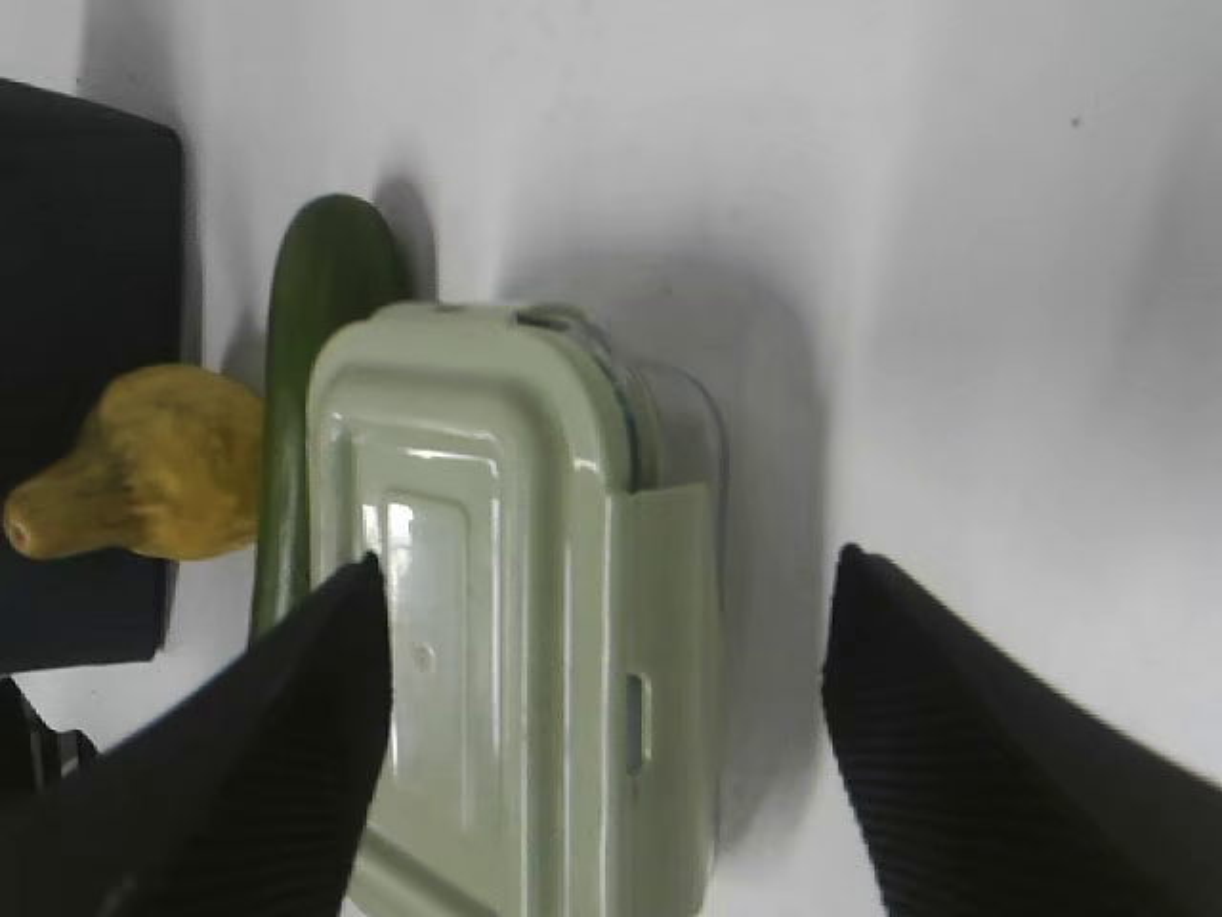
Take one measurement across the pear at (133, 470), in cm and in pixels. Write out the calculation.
True size ≈ 6.0 cm
Opposite edges: (133, 371), (133, 551)
Size in pixels = 551 - 371 = 180 px
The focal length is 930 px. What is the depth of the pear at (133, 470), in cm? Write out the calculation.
Depth = focal length · true size / size in pixels = 930 · 6.0 / 180 = 31.0 cm
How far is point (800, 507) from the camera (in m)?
0.202
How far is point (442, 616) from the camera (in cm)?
19.2
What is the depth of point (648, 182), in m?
0.224
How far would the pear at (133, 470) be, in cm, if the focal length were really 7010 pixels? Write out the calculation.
Depth = focal length · true size / size in pixels = 7010 · 6.0 / 180 = 233.7 cm
